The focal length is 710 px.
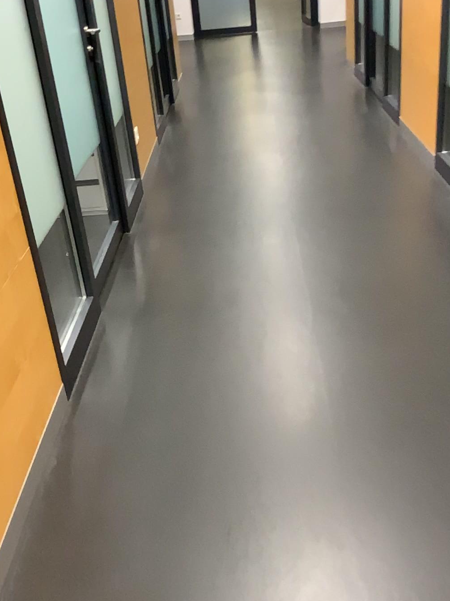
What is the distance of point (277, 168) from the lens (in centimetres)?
456

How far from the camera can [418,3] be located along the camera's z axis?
13.5 feet

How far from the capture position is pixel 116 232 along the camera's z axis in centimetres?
372

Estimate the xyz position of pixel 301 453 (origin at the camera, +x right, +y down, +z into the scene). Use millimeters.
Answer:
(224, 449, 2094)

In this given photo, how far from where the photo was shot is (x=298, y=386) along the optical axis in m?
2.39

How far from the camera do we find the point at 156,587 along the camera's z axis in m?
1.71

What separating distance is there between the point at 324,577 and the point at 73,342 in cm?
137

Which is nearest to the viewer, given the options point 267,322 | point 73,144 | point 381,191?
point 267,322

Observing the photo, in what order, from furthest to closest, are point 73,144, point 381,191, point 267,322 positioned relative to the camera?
point 381,191 → point 73,144 → point 267,322

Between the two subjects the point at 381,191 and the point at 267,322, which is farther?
the point at 381,191

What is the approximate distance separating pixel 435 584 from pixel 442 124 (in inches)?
122

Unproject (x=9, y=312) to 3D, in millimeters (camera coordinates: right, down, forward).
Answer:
(-580, 32, 1943)

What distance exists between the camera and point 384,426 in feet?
7.10

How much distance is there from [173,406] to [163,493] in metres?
0.41

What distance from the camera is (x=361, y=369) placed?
2.44m

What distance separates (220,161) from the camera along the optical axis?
4.80 metres

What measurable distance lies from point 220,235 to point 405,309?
3.95ft

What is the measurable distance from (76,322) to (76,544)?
1091mm

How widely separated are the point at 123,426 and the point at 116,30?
8.42 ft

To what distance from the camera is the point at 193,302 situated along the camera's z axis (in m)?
3.01

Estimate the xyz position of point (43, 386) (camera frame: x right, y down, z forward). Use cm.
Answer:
(-56, 26, 221)
